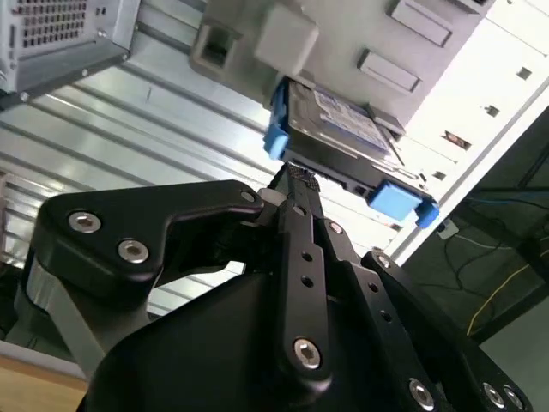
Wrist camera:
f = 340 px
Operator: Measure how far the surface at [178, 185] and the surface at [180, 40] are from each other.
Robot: ~26 centimeters
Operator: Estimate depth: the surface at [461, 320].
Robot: ~164 centimeters
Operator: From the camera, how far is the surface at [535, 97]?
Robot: ~33 centimeters
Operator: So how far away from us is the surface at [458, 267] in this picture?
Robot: ~147 centimeters
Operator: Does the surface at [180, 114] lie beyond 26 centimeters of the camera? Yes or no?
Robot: Yes
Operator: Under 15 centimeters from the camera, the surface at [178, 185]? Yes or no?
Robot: Yes
